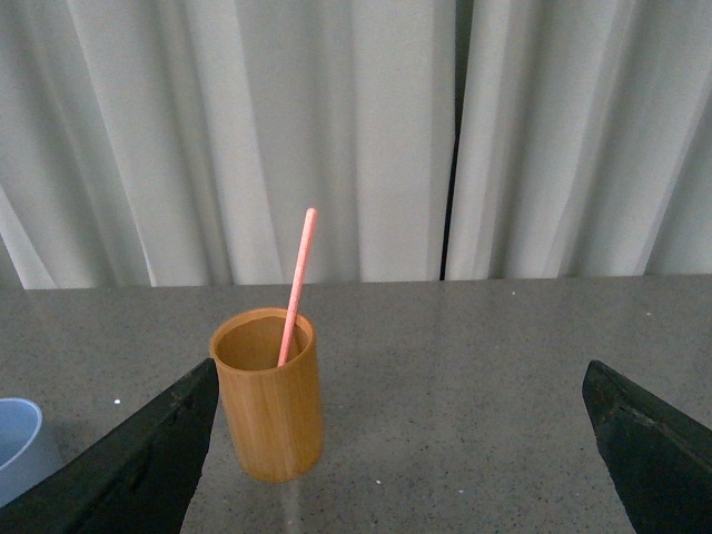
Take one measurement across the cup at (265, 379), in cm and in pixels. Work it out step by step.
True size ≈ 14.7 cm
Edges: (260, 308), (274, 482)
Apparent size = sqrt((274 - 260)^2 + (482 - 308)^2) = 175 px
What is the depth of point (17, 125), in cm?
53.2
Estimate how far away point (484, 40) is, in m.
0.488
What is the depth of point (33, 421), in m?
0.320
